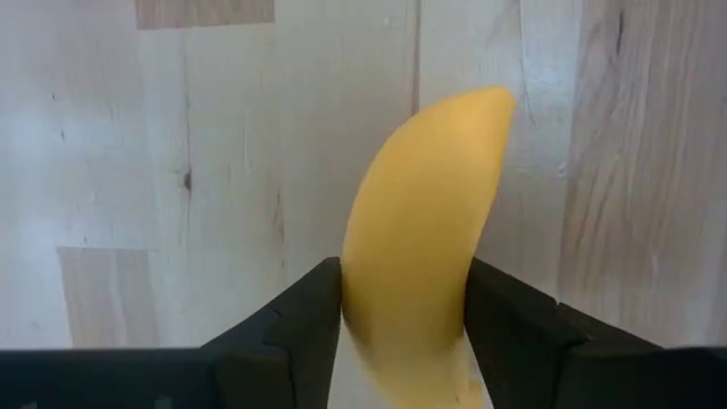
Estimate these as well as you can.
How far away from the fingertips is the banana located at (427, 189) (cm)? Close to 3.3 centimeters.
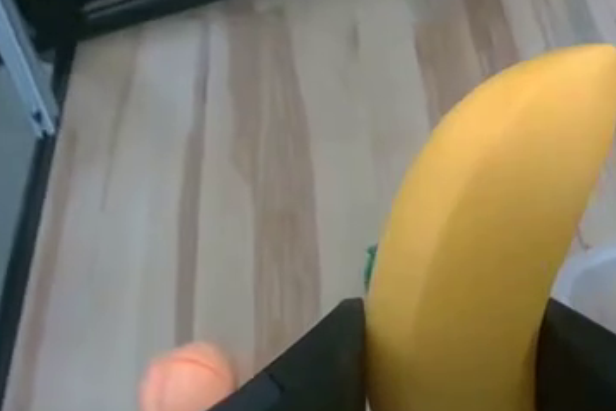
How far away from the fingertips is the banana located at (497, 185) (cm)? Close to 3.4 centimeters.
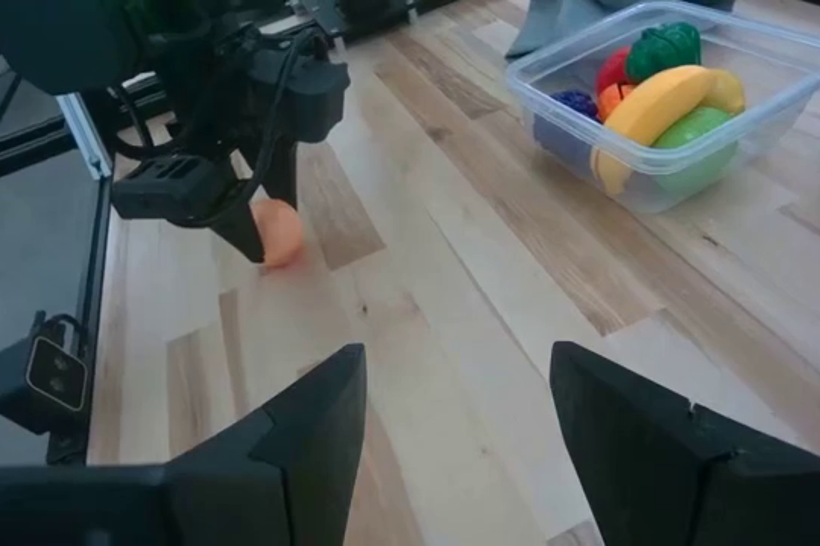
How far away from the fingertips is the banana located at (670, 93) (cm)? Close to 29.6 centimeters.
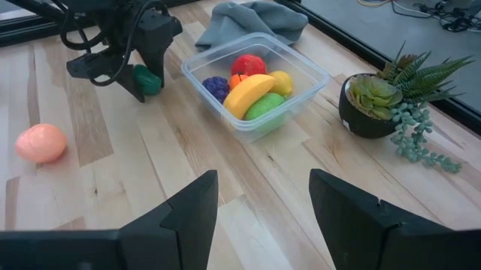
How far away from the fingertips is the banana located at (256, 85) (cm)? Close to 24.0 centimeters.
